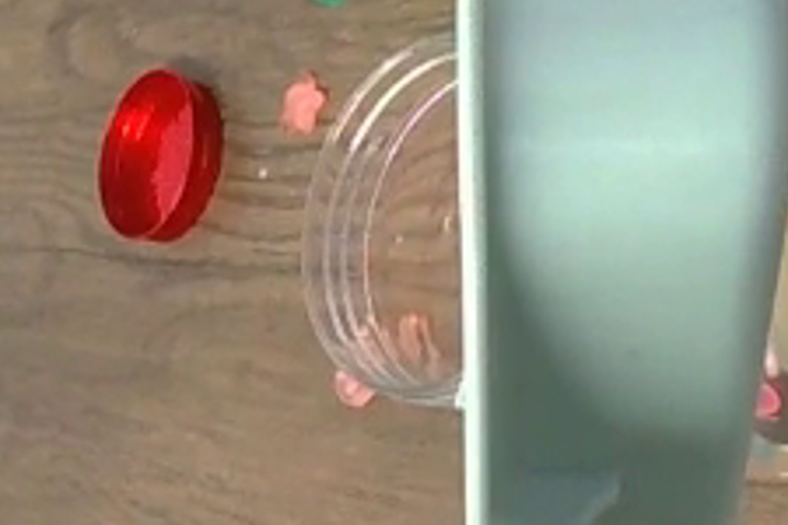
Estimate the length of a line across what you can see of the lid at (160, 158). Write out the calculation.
Physical size: about 6.2 cm
Edge pixels: (147, 240), (175, 74)
Size in pixels = sqrt((175 - 147)^2 + (240 - 74)^2) = 168 px
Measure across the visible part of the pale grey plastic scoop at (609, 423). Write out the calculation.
Physical size: about 2.3 cm
Edge pixels: (467, 423), (747, 423)
Size in pixels = 747 - 467 = 280 px
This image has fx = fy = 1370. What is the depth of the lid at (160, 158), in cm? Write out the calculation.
Distance from the camera = focal length * physical size / size in pixels = 1370 * 6.2 / 168 = 50.6 cm
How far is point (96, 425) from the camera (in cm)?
53.9
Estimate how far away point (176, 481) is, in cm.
49.7
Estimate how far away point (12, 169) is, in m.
0.61
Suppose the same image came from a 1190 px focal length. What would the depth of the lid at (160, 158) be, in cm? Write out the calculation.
Distance from the camera = focal length * physical size / size in pixels = 1190 * 6.2 / 168 = 43.9 cm
